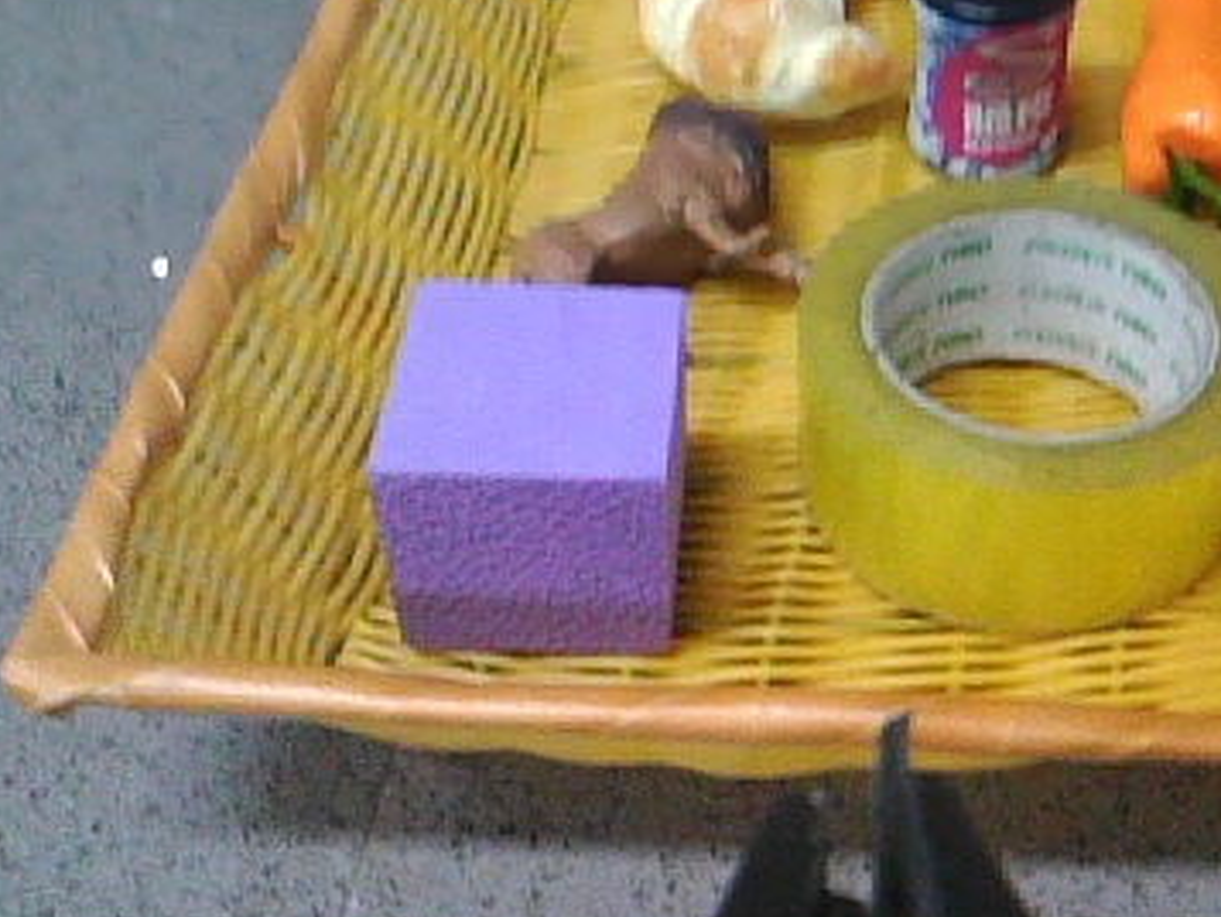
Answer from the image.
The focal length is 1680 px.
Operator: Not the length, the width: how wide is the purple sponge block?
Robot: about 2.4 in
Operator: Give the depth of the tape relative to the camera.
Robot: about 14.0 in
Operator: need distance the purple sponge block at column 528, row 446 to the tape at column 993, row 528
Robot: about 3.9 in
